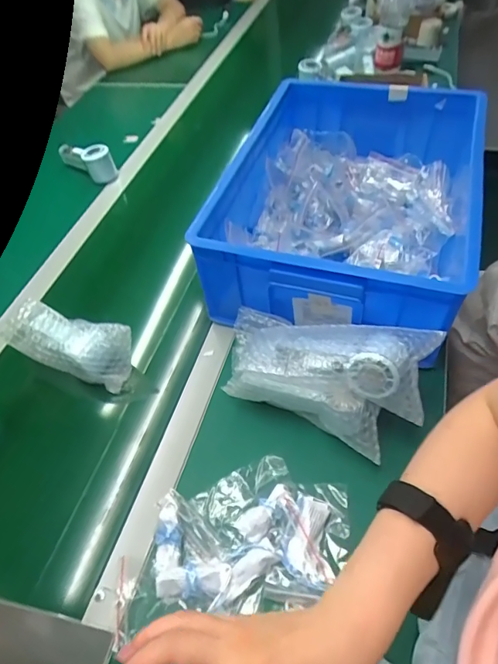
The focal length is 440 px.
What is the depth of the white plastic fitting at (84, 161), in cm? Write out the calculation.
Edge pixels: (62, 144), (115, 179)
Actual size ~ 13.3 cm
Size in the image = sqrt((115 - 62)**2 + (179 - 144)**2) = 64 px
Depth = focal length * actual size / size in the image = 440 * 13.3 / 64 = 91.4 cm
